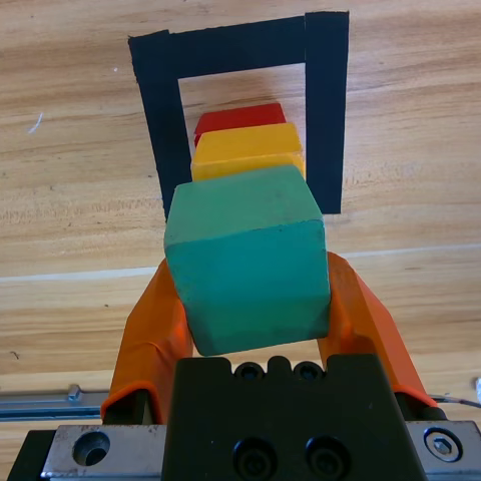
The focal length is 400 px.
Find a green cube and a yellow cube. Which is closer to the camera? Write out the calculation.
Green cube: pixel (245, 248), depth ~ 10.4 cm
Yellow cube: pixel (233, 150), depth ~ 13.9 cm
Compare the depths: 10.4 < 13.9
Answer: green cube
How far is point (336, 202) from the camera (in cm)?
22.4
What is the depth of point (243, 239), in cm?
10.3
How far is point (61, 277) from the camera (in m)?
0.26
